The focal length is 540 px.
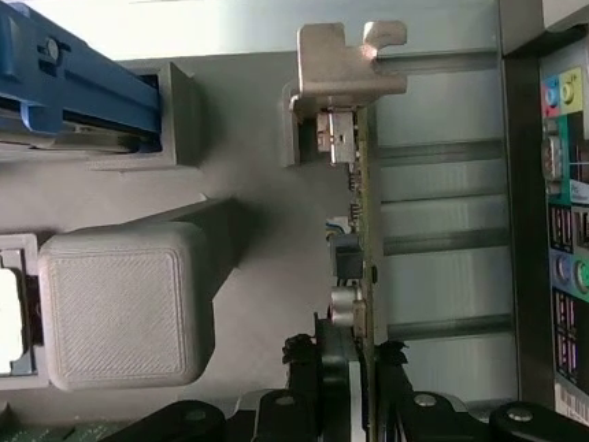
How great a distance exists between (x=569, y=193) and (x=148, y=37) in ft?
0.611

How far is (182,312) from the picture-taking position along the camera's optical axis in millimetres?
97

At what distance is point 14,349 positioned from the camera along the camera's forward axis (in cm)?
22.7

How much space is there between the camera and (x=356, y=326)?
0.152 meters

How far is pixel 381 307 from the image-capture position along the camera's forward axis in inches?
9.64

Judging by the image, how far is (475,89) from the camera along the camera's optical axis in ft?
0.767

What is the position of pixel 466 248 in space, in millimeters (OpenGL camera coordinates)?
(78, -12, -242)

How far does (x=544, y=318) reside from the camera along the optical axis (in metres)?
0.225

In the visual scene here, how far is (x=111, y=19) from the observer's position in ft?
0.773

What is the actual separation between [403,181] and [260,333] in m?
0.092

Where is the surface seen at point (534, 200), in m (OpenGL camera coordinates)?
(0.100, 0.009, -0.220)

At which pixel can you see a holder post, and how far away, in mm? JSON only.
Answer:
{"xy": [128, 309], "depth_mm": 96}

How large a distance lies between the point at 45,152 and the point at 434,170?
15.6cm

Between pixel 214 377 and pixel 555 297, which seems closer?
pixel 555 297

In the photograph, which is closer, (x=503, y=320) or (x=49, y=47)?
(x=49, y=47)

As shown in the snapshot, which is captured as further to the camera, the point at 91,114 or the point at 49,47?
the point at 91,114

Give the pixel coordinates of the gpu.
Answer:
(356,226)

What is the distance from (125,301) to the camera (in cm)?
9.6

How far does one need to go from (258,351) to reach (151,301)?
15.3 cm
